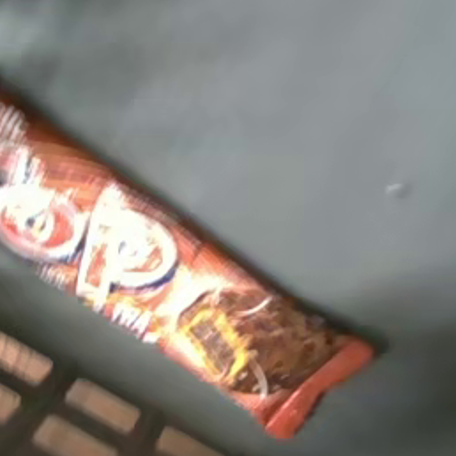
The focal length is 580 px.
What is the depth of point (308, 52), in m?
0.194
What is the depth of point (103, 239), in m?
0.200
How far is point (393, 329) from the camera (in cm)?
21.0
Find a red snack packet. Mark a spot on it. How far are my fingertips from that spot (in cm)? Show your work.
Where the fingertips would meet: pixel (245, 451), depth ≈ 9.5 cm
Red snack packet: pixel (2, 168), depth ≈ 19.9 cm
Ahead = object depth − fingertip depth = 19.9 − 9.5 = 10.4 cm
Right of the fingertips ≈ -8.6 cm
Down from the fingertips ≈ -6.1 cm
Distance = √(ahead² + right² + down²) = √(10.4² + (-8.6)² + (-6.1)²) = 14.8 cm
